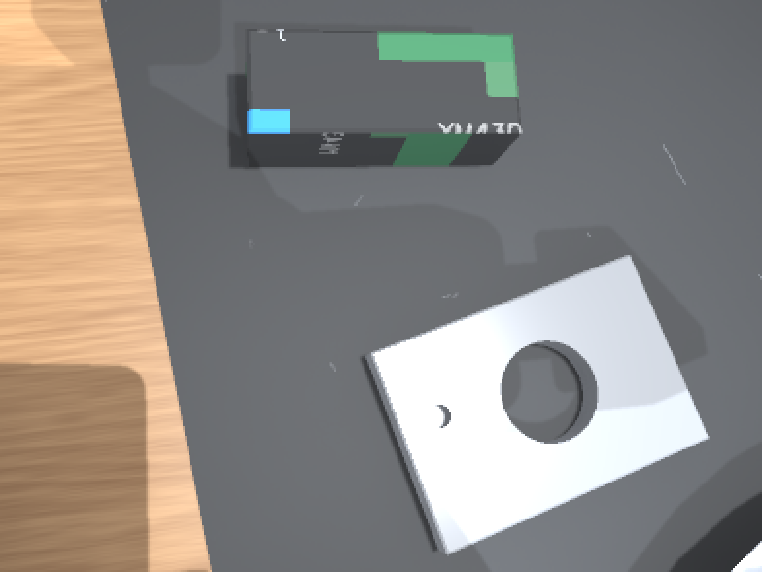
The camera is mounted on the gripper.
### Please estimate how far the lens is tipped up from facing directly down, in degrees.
around 13 deg

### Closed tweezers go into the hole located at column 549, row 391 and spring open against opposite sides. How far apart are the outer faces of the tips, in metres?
around 0.02 m

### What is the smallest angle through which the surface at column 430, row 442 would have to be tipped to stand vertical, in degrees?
around 90 deg

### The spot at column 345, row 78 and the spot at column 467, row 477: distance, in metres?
around 0.08 m

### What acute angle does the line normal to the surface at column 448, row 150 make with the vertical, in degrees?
around 90 deg

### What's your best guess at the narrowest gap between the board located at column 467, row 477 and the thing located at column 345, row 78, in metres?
around 0.03 m

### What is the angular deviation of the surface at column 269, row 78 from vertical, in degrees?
around 90 deg

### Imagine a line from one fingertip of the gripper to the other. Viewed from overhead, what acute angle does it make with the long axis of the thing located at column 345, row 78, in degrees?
around 3 deg

